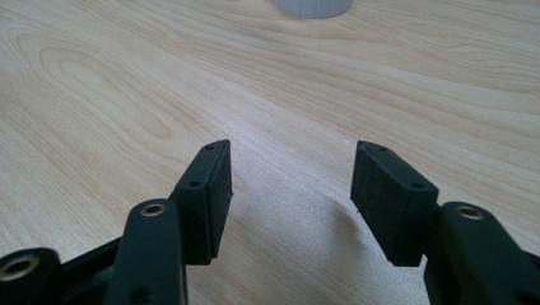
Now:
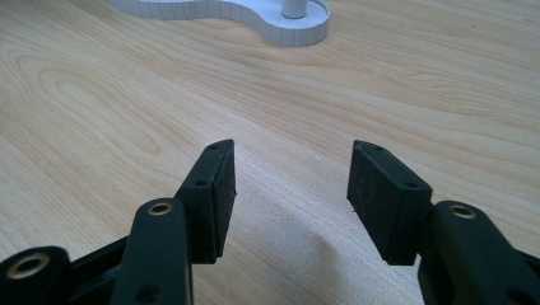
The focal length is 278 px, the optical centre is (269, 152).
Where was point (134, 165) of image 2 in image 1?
[143, 151]
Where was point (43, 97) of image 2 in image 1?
[45, 78]
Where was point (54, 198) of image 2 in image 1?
[58, 188]
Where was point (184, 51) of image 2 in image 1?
[194, 26]
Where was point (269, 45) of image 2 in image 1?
[287, 17]
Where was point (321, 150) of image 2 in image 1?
[350, 133]
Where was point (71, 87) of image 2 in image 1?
[75, 66]
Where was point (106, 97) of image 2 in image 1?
[111, 77]
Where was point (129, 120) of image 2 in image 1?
[136, 101]
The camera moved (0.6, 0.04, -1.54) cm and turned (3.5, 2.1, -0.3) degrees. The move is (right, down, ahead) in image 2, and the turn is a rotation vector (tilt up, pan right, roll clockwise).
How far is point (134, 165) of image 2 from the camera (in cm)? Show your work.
Same point in image 1: (143, 151)
Lens distortion: small
With the camera's turn undone = (143, 151) rotated by (-3.5, -2.1, 0.3) degrees = (130, 167)
Parallax in x = 130 - 134 = -4 px, too small to triangulate
Estimated depth ≈ 14.5 cm
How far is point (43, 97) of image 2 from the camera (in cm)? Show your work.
Same point in image 1: (45, 78)
Lens distortion: small
With the camera's turn undone = (45, 78) rotated by (-3.5, -2.1, 0.3) degrees = (32, 93)
Parallax in x = 32 - 43 = -11 px
Pixels from centre = 32 - 269 = -237 px
Depth = (focal length · move right - pixels from centre · move ahead) / parallax = (278 · 0.6 - (-237) · (-1.54)) / (-11) = (166.8 - 364.98) / (-11) = -198.18 / (-11) = 18.0 cm
